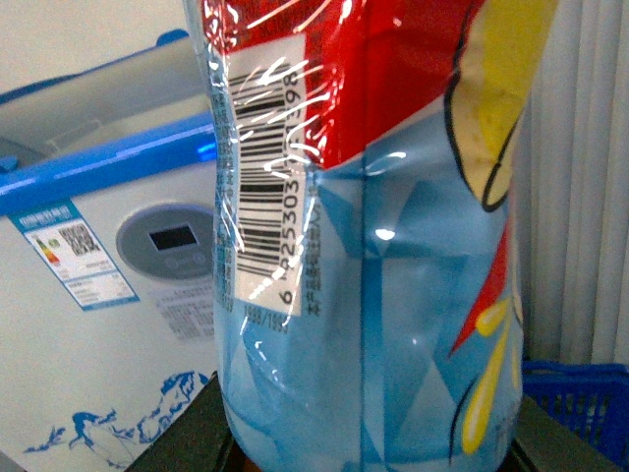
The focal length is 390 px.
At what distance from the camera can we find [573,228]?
0.577 m

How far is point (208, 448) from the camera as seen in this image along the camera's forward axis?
6.1cm

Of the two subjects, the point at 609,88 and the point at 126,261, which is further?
the point at 609,88

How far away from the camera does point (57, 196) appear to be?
0.885 ft

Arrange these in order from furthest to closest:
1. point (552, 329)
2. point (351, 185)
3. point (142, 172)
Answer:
point (552, 329) > point (142, 172) > point (351, 185)

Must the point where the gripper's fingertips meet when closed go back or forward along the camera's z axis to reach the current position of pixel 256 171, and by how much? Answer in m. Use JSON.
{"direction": "back", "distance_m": 0.035}

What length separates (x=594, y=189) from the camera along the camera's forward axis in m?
0.534

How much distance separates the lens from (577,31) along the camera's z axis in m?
0.476

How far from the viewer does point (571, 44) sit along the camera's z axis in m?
0.483

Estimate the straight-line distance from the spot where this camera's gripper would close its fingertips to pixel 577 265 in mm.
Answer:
636

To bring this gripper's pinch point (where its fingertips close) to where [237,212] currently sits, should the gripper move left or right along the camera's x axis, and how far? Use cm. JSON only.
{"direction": "left", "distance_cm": 2.1}

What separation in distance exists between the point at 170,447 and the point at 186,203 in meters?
0.224

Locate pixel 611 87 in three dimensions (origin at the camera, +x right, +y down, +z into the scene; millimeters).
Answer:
(364, -189, 476)

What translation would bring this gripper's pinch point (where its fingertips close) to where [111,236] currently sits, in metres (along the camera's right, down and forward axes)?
(-0.157, -0.026, 0.186)

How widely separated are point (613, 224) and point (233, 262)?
24.62 inches

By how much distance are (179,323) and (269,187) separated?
0.981 feet

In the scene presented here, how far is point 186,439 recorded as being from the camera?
0.206 ft

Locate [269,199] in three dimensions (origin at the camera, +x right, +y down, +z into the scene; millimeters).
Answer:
(-7, -7, 64)

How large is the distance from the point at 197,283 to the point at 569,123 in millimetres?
523

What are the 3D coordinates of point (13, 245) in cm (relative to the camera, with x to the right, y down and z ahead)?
(-23.3, 0.4, 30.0)

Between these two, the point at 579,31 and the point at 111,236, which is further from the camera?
the point at 579,31

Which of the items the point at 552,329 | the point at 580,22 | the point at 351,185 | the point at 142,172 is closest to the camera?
the point at 351,185

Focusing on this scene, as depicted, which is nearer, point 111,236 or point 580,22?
point 111,236

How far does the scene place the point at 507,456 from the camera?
2.54 inches

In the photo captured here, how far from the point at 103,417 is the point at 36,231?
0.767 ft

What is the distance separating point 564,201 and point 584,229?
4.9cm

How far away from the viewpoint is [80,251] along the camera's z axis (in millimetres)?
296
